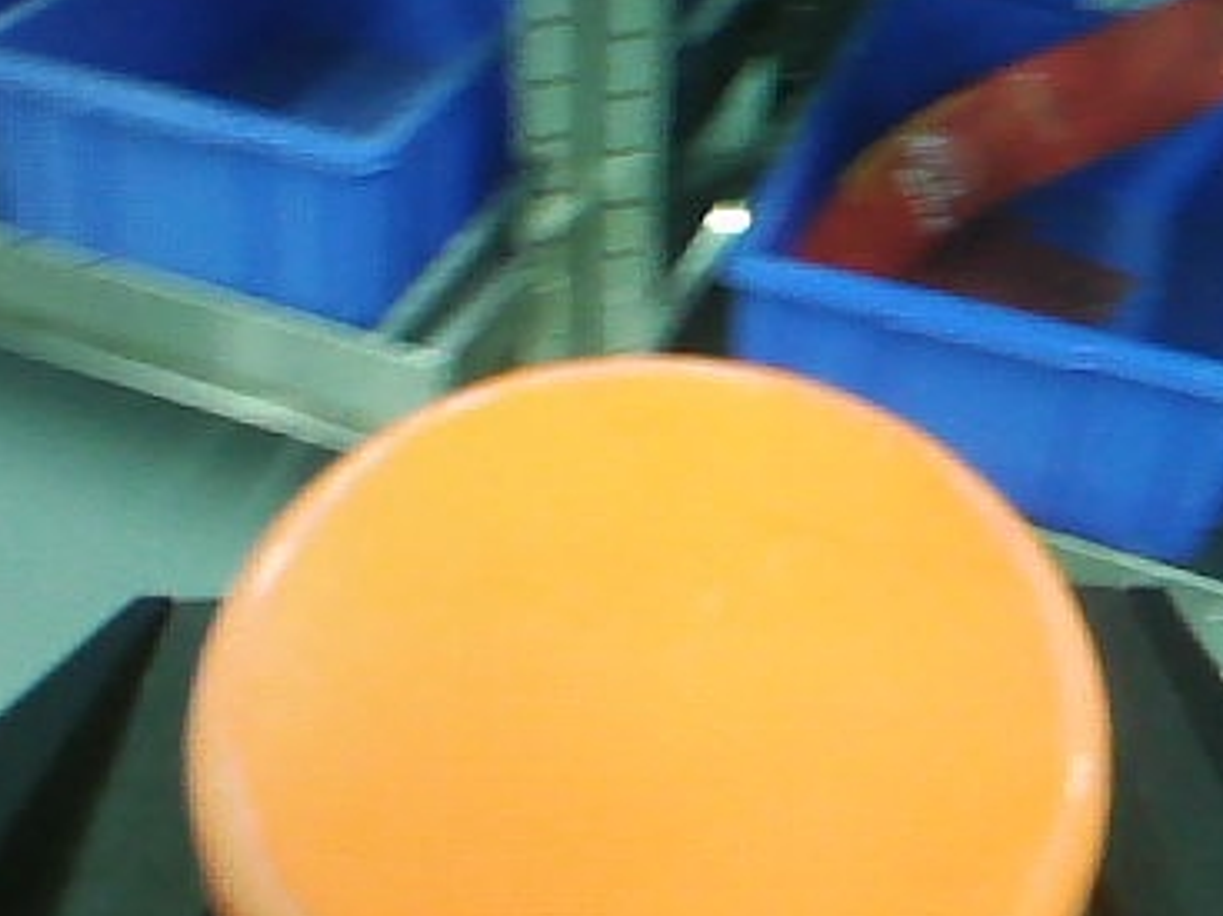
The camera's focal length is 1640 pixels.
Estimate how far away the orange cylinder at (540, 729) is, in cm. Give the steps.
Actual size ≈ 4.7 cm
Opposite edges: (188, 729), (1108, 729)
Apparent size = 1108 − 188 = 920 px
Depth = focal length × actual size / apparent size = 1640 × 4.7 / 920 = 8.4 cm
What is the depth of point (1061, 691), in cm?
8.6
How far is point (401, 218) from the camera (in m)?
0.96
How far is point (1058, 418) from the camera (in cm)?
89.6
